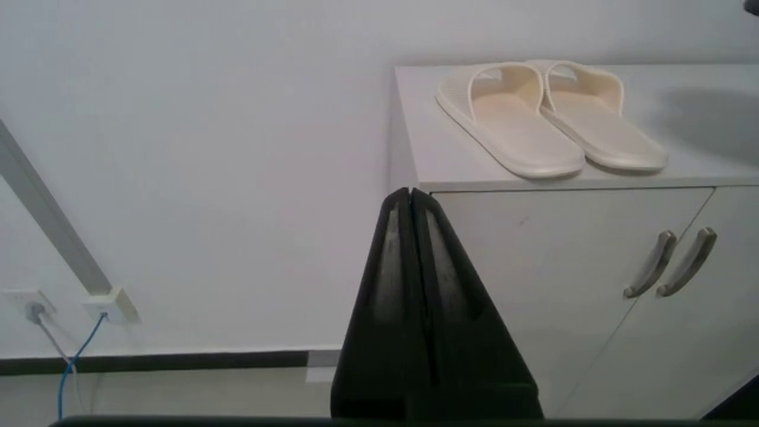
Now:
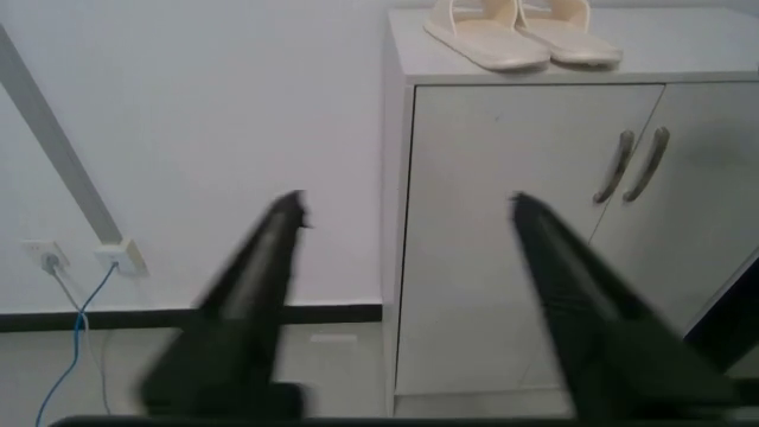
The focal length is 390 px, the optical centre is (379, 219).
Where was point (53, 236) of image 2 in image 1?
[38, 286]
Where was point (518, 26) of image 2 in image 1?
[544, 109]
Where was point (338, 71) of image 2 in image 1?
[341, 126]
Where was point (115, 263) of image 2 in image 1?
[104, 314]
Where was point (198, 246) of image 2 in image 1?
[192, 295]
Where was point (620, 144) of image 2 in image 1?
[659, 243]
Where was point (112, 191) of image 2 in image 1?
[99, 243]
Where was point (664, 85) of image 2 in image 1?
[714, 189]
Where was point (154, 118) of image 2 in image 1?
[143, 172]
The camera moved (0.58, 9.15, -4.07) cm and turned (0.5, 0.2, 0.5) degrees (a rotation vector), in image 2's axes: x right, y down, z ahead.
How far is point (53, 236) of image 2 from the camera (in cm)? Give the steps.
Same point in image 1: (38, 286)
Lens distortion: small
Corrected for the turn = (38, 286) rotated by (-0.5, -0.2, -0.5) degrees = (36, 293)
Shift in y = 293 − 236 = 57 px
Pixels from centre = 293 − 219 = 74 px
Depth = (focal length × move down − pixels from centre × move ahead) / shift = (390 × 9.15 − 74 × (-4.07)) / 57 = (3568.5 − (-301.18)) / 57 = 3869.68 / 57 = 67.9 cm
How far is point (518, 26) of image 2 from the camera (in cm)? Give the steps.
Same point in image 1: (544, 109)
Lens distortion: small
Corrected for the turn = (544, 109) rotated by (-0.5, -0.2, -0.5) degrees = (541, 111)
Shift in y = 111 − 26 = 85 px
Pixels from centre = 111 − 219 = -108 px
Depth = (focal length × move down − pixels from centre × move ahead) / shift = (390 × 9.15 − (-108) × (-4.07)) / 85 = (3568.5 − 439.56) / 85 = 3128.94 / 85 = 36.8 cm
